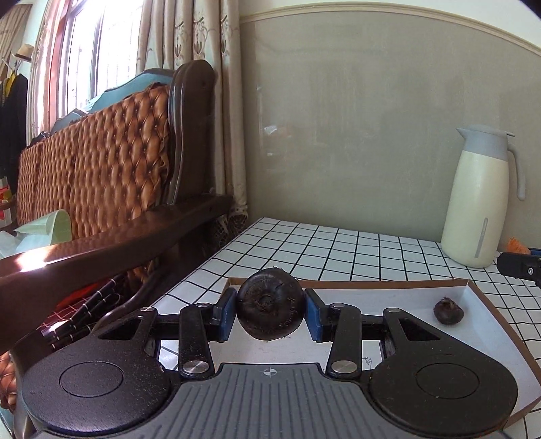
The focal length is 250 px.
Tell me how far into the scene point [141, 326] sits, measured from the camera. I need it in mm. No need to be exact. 78
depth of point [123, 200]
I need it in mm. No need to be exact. 529
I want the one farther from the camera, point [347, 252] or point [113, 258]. point [347, 252]
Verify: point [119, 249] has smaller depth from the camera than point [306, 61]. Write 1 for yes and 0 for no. 1
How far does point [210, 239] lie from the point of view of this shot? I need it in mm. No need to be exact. 611
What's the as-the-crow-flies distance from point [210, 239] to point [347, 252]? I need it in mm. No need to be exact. 328
